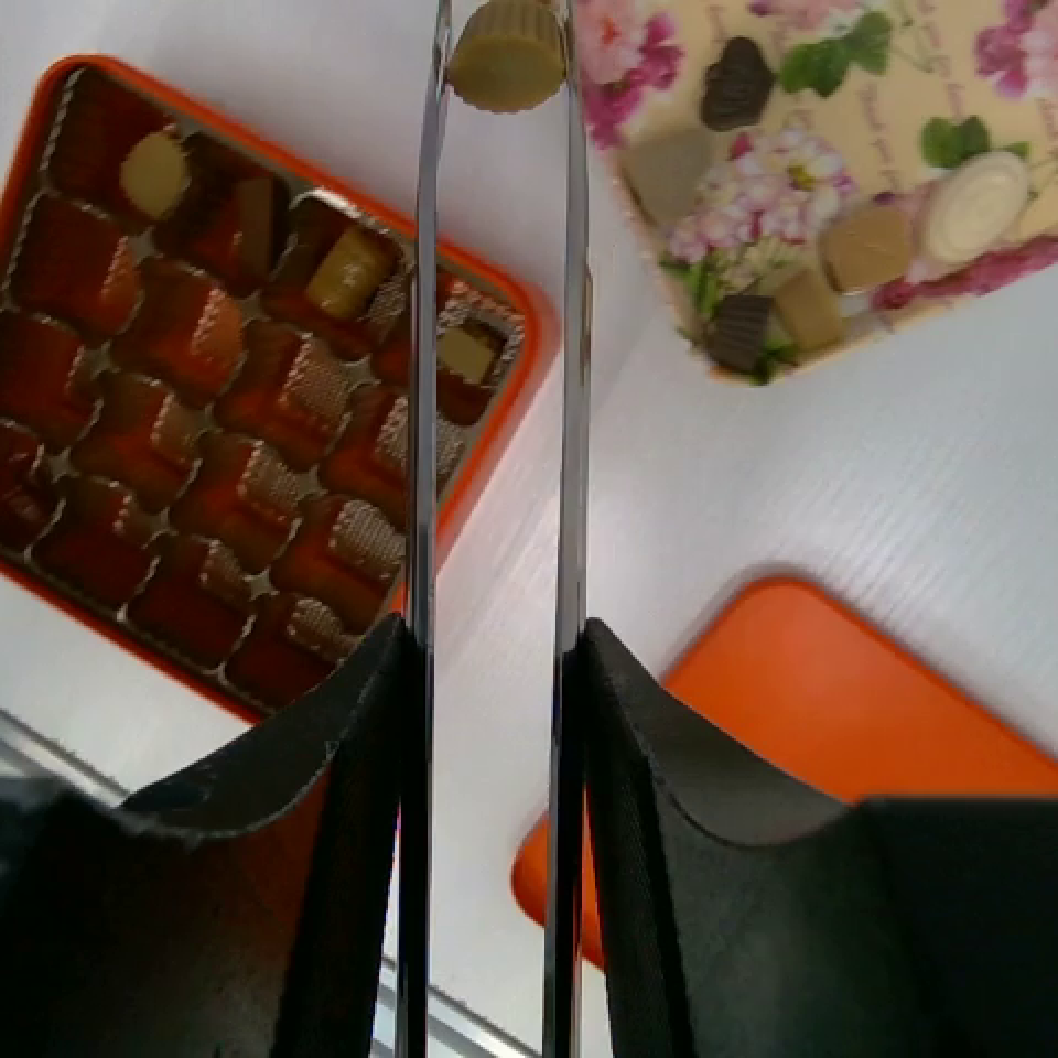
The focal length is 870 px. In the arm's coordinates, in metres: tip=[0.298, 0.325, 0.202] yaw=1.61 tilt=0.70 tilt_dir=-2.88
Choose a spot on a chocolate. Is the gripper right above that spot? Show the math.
Chocolate: at (739, 82)
Where the gripper would land: (593, 484)
Offset right in the image: about 0.045 m
Offset up in the image: about 0.132 m
Image right, in the arm's axes = (cos(yaw), sin(yaw)) = (cos(1.61), sin(1.61)) = (-0.039, 0.999)
Image up, in the arm's axes = (-sin(yaw), cos(yaw)) = (-0.999, -0.039)
Move = offset right * image right + offset up * image up = 0.045 * (-0.039, 0.999) + 0.132 * (-0.999, -0.039) = (-0.134, 0.040) m
New position = tip + move = (0.298, 0.325) + (-0.134, 0.040) = (0.164, 0.365) m
Length of the move = sqrt((-0.134)^2 + 0.040^2) = 0.140 m
Lined up (within 0.02 m)? 0.140 >= 0.02, so no
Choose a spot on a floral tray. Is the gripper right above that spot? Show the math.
Floral tray: at (895, 89)
Where the gripper would land: (593, 484)
Offset right in the image: about 0.095 m
Offset up in the image: about 0.132 m
Image right, in the arm's axes = (cos(yaw), sin(yaw)) = (cos(1.61), sin(1.61)) = (-0.039, 0.999)
Image up, in the arm's axes = (-sin(yaw), cos(yaw)) = (-0.999, -0.039)
Move = offset right * image right + offset up * image up = 0.095 * (-0.039, 0.999) + 0.132 * (-0.999, -0.039) = (-0.136, 0.090) m
New position = tip + move = (0.298, 0.325) + (-0.136, 0.090) = (0.162, 0.415) m
Length of the move = sqrt((-0.136)^2 + 0.090^2) = 0.163 m
Lined up (within 0.02 m)? 0.163 >= 0.02, so no
